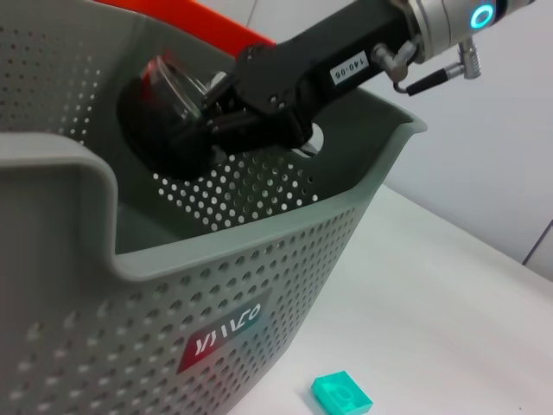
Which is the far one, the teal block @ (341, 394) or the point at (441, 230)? The point at (441, 230).
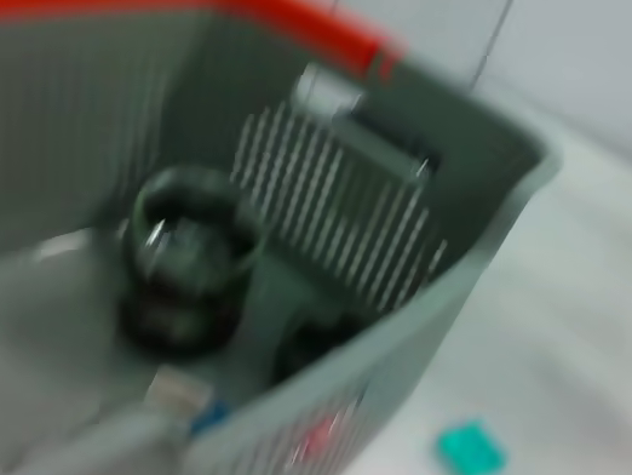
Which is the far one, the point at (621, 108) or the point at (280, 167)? The point at (621, 108).
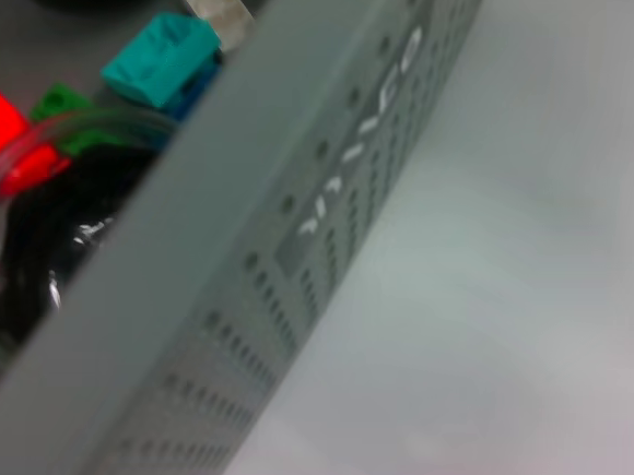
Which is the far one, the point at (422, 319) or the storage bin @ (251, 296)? The point at (422, 319).
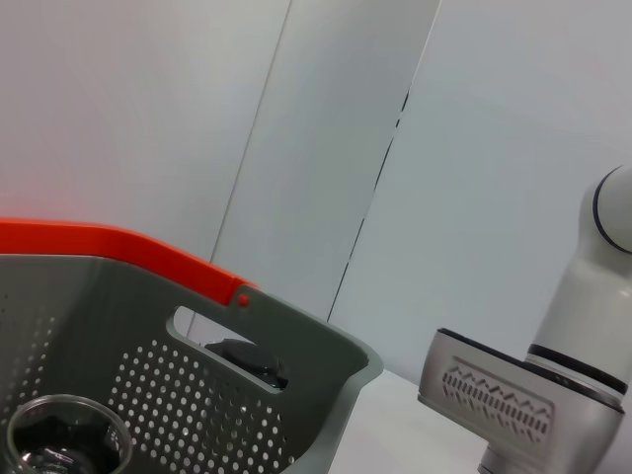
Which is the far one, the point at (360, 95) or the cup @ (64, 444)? The point at (360, 95).
